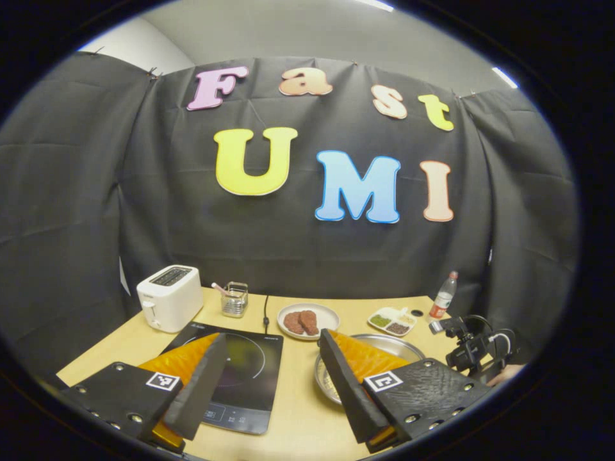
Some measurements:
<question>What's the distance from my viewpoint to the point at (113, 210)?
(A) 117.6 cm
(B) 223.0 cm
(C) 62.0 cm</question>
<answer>C</answer>
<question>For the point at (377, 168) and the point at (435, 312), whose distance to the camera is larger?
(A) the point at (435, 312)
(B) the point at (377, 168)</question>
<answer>B</answer>
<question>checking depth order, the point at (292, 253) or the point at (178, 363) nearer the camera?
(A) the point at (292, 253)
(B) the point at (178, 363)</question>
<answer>B</answer>
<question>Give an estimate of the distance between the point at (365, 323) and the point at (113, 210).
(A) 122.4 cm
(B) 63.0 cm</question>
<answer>A</answer>
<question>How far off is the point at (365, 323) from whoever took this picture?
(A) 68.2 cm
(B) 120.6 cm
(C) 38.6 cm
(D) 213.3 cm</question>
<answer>A</answer>
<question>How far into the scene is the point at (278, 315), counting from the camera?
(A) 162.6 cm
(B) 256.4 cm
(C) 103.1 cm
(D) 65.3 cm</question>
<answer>D</answer>
